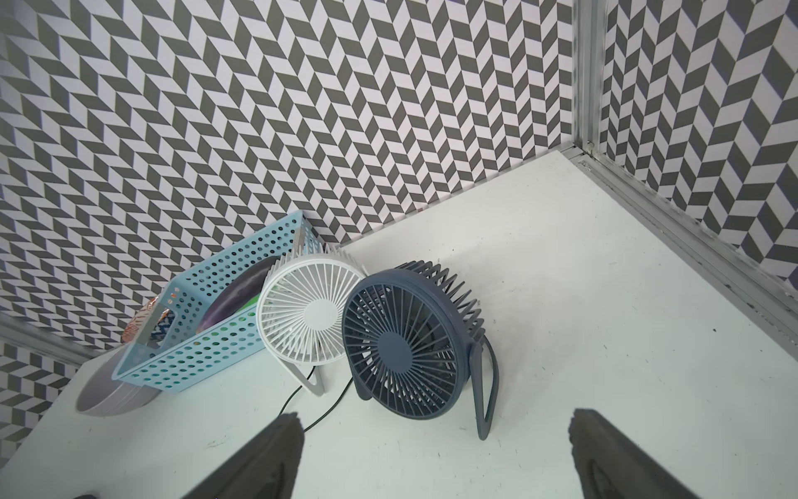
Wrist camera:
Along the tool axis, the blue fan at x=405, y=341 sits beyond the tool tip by 0.12 meters.
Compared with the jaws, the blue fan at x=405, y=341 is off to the left.
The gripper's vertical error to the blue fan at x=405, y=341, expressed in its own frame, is 0.07 meters down.
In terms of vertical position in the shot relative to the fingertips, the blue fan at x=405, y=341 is further up.
